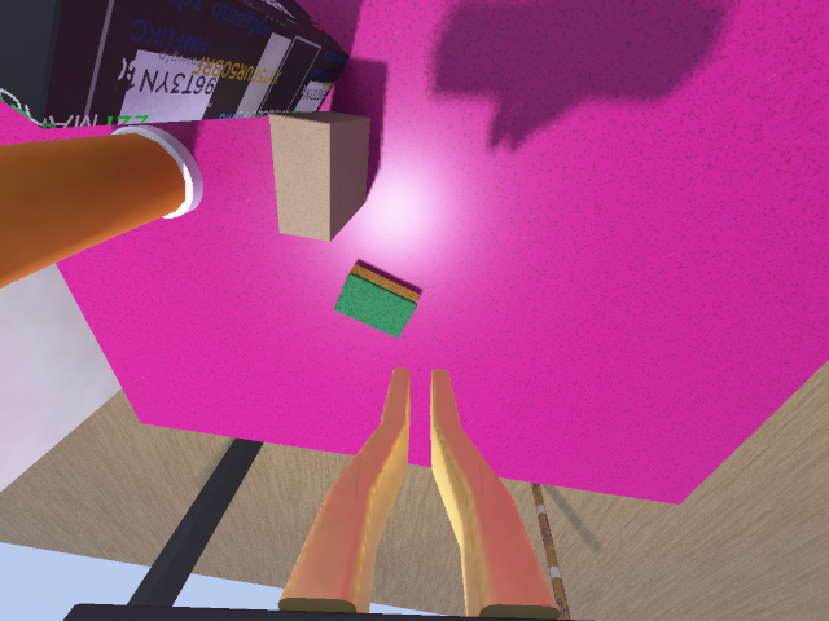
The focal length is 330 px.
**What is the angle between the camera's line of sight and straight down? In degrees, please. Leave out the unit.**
32

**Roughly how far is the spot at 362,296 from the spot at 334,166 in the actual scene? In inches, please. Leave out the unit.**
7

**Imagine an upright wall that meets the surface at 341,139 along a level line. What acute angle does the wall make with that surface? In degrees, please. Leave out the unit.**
0

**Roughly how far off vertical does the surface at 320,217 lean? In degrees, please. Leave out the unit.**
90

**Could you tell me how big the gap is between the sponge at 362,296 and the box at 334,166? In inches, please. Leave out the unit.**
3

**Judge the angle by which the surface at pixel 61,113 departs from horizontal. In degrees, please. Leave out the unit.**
90

